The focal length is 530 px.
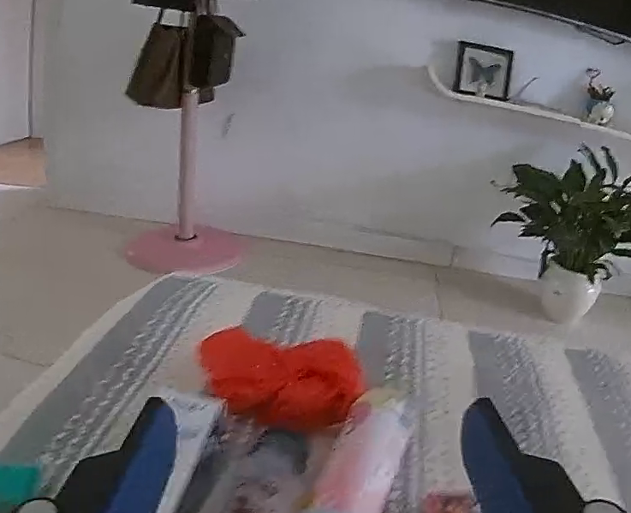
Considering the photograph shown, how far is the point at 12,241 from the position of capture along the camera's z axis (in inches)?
64.26

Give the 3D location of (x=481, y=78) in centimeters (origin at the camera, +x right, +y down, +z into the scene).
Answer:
(52.2, -56.9, 155.3)

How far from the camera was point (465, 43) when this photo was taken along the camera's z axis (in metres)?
1.526

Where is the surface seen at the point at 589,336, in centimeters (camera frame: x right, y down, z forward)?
(83.7, 23.6, 144.9)

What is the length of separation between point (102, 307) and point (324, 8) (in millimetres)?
1121

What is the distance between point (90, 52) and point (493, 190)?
4.944 ft

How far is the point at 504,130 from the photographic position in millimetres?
1618

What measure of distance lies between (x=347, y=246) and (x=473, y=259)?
44.6 cm

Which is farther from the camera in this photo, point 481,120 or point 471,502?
point 481,120

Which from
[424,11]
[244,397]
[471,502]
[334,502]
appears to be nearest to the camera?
[334,502]

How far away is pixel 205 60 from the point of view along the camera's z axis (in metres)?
1.393

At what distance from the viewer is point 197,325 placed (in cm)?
54.2

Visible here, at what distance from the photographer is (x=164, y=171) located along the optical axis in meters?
1.828

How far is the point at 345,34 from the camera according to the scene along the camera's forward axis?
158.2cm

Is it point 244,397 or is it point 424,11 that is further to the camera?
point 424,11

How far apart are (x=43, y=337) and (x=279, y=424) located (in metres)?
0.978

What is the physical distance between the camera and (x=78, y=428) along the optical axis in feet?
1.233
